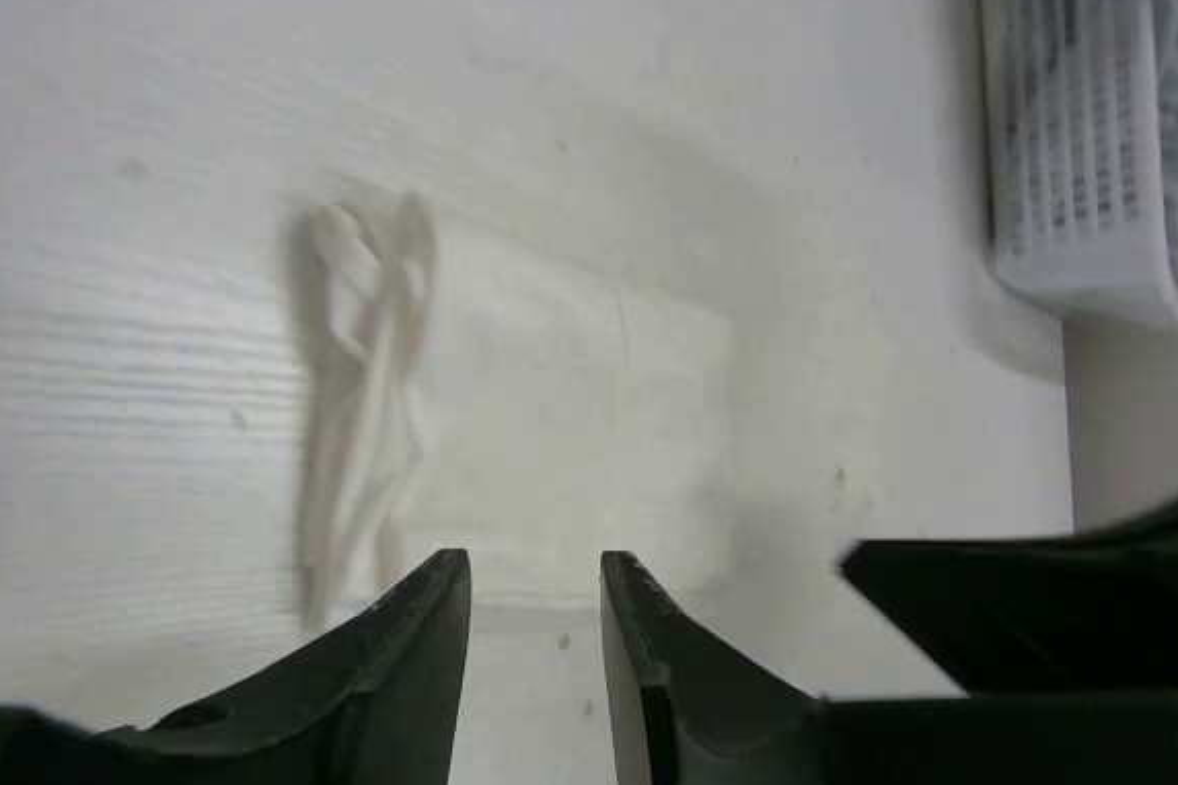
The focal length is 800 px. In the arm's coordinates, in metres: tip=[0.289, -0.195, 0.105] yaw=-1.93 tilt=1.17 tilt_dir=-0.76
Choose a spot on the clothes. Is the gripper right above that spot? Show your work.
Clothes: at (533, 438)
Going straight down, the gripper lands at: (308, 573)
Error right in the image ≈ 0.076 m
Error up in the image ≈ 0.046 m
Image right, in the arm's axes = (cos(yaw), sin(yaw)) = (cos(-1.93), sin(-1.93)) = (-0.352, -0.936)
Image up, in the arm's axes = (-sin(yaw), cos(yaw)) = (0.936, -0.352)
Move = error right × image right + error up × image up = 0.076 × (-0.352, -0.936) + 0.046 × (0.936, -0.352) = (0.016, -0.087) m
New position = tip + move = (0.289, -0.195) + (0.016, -0.087) = (0.305, -0.282) m
Length of the move = √(0.016² + (-0.087)²) = 0.088 m
Lined up (within 0.02 m)? 0.088 ≥ 0.02, so no
